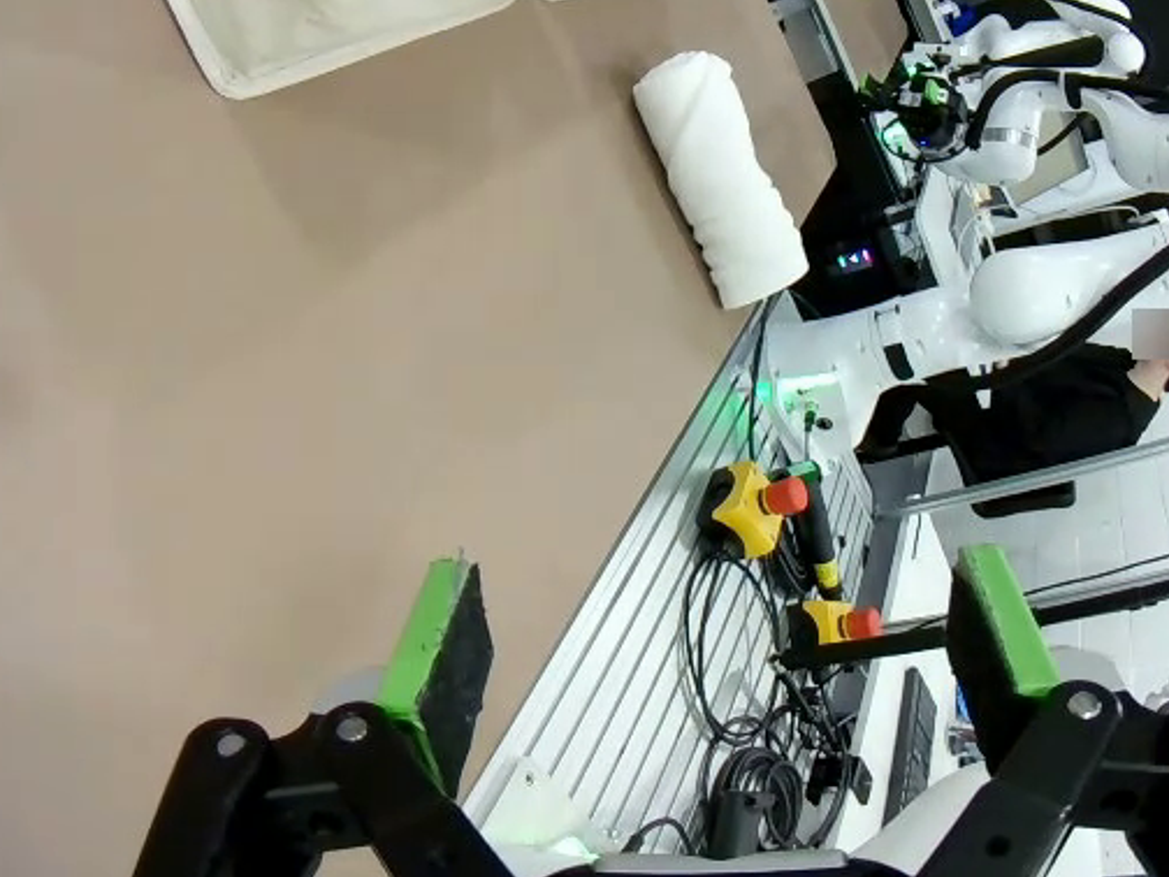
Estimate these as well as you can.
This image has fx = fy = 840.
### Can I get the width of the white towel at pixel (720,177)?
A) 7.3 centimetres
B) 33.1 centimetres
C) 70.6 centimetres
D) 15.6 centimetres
A

